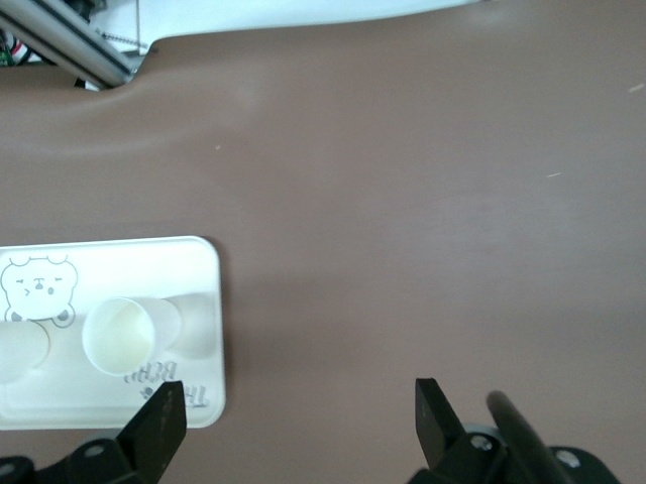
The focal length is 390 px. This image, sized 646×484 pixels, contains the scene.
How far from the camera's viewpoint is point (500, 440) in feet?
0.340

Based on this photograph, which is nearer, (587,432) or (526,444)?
(526,444)

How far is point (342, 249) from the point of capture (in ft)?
1.464

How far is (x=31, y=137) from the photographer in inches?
19.49

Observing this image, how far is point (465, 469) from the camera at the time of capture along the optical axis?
93 millimetres

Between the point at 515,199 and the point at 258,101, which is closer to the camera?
the point at 515,199

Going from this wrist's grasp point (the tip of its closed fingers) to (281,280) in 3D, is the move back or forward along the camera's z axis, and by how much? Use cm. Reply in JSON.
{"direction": "forward", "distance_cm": 28.8}

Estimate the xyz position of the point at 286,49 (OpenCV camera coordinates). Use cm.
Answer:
(-4.7, -23.2, 46.4)

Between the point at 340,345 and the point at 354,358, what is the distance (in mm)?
21

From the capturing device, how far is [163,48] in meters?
0.481

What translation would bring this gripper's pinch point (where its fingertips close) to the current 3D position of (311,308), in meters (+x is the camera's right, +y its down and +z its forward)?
(-0.005, 0.014, 0.283)

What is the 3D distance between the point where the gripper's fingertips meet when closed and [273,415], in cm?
31.8

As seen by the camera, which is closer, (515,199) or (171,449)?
(171,449)

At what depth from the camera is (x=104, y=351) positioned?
1.306ft

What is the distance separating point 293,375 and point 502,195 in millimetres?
310

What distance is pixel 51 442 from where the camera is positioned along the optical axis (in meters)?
0.473

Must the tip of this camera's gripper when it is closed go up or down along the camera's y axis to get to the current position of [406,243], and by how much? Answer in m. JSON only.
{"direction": "up", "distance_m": 0.060}

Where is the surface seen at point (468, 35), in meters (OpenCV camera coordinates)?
(0.163, -0.237, 0.442)

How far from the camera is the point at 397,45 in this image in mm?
450

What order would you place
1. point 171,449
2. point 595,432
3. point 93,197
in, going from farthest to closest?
point 93,197, point 595,432, point 171,449

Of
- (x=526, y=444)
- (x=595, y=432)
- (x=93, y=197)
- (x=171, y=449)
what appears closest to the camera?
(x=526, y=444)

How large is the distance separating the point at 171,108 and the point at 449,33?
0.342m

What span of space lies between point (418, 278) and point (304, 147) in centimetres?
19.9

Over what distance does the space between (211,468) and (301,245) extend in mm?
280

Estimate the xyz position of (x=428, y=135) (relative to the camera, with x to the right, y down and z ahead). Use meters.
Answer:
(0.117, -0.122, 0.442)

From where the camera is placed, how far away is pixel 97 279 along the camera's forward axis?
474 millimetres

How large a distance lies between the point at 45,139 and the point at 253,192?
11.14 inches
